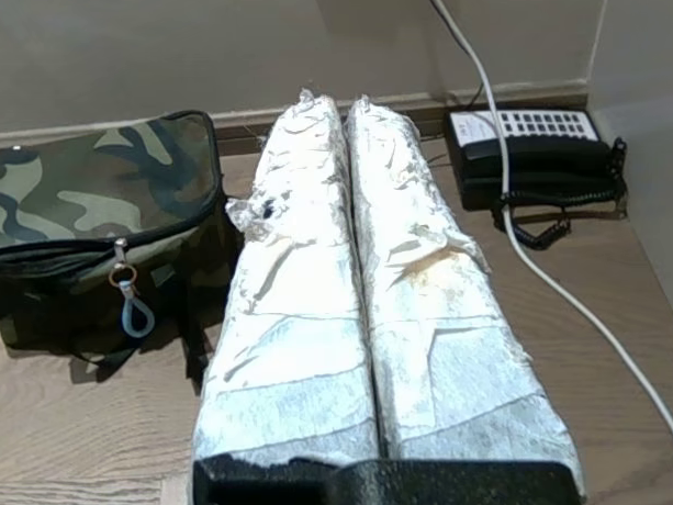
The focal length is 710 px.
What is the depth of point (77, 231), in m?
0.783
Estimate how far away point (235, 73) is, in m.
1.015
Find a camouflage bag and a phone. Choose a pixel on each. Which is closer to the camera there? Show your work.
Camouflage bag: at (96, 238), depth ~ 77.7 cm
Phone: at (564, 165), depth ~ 93.2 cm
Depths: 77.7 < 93.2
Closer to the camera: camouflage bag
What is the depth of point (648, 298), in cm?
84.2
